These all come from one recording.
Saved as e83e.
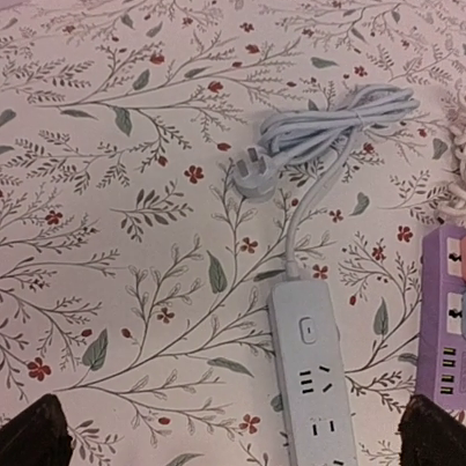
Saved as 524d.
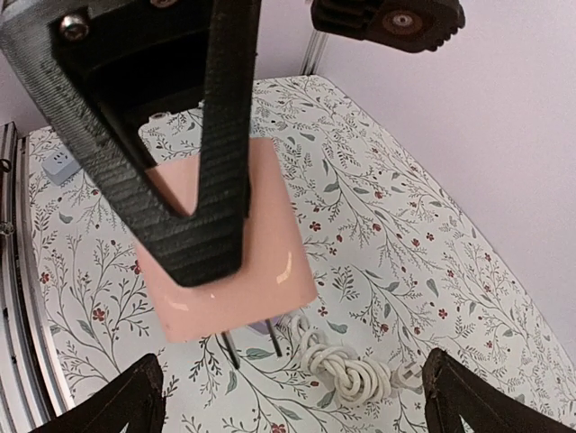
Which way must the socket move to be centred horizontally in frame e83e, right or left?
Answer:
left
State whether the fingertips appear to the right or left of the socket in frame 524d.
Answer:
right
